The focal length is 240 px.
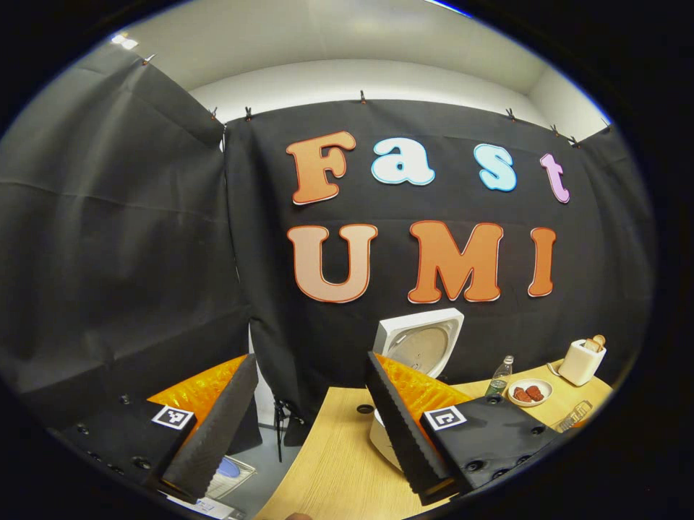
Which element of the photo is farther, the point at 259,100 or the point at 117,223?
the point at 259,100

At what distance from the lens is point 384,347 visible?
1.356ft

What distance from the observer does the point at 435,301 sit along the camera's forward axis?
750mm

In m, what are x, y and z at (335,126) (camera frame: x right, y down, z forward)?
(-0.023, -0.639, 0.821)

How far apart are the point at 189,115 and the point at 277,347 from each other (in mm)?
1214

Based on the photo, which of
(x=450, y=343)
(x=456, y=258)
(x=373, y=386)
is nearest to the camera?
(x=373, y=386)

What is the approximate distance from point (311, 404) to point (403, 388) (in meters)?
1.197

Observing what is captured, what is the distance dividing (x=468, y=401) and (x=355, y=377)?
93.4 centimetres

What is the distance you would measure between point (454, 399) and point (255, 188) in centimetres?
102.2

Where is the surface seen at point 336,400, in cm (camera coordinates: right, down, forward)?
(-1.5, 56.4, 67.9)

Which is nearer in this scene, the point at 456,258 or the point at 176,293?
the point at 176,293

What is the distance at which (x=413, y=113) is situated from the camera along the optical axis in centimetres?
76.5

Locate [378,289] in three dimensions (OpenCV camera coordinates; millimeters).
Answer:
(112, 119, 801)

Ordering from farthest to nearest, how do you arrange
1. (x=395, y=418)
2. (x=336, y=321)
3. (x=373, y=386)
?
(x=336, y=321), (x=373, y=386), (x=395, y=418)

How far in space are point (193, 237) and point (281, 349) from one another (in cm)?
67.7

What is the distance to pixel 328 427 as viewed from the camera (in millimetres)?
513

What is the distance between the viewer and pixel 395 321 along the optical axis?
0.443 metres

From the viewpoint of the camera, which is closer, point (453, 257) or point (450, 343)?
point (450, 343)

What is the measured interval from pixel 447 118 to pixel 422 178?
0.381 m

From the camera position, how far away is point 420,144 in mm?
761

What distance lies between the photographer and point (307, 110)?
0.843 metres

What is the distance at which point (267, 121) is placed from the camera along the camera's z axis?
877mm

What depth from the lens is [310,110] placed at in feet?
2.760
